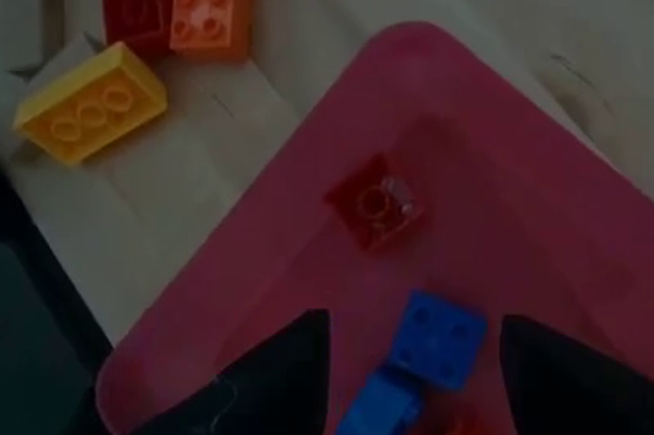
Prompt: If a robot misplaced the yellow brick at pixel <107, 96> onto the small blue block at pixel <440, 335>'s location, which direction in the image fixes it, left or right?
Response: left

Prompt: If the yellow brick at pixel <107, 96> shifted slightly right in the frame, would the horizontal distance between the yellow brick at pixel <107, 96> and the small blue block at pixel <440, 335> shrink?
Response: yes

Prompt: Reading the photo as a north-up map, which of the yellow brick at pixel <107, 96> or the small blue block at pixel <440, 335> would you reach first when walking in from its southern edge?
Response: the small blue block

